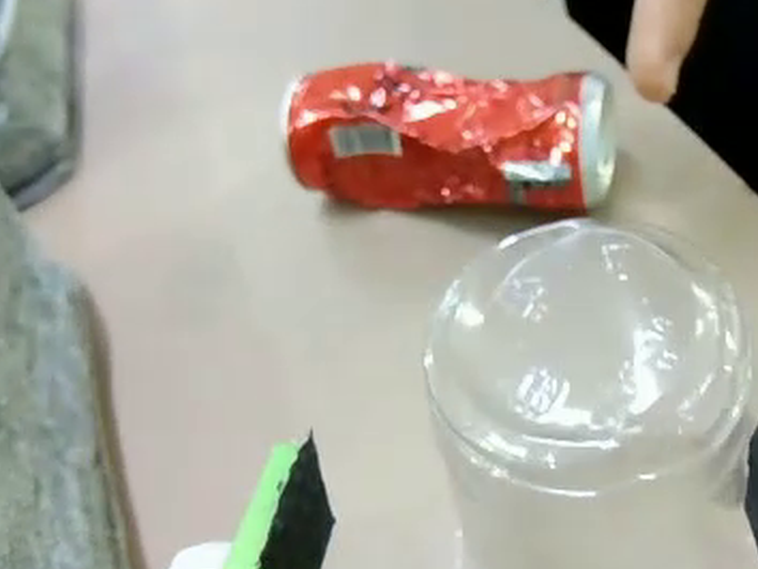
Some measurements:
In real life, the crushed red metal can is about 12.7 cm long.
The crushed red metal can measures 5.1 cm across.
The crushed red metal can at pixel [444, 137] and the table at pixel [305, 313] are 8.3 cm apart.
The photo places the table at a depth of 28.9 cm.
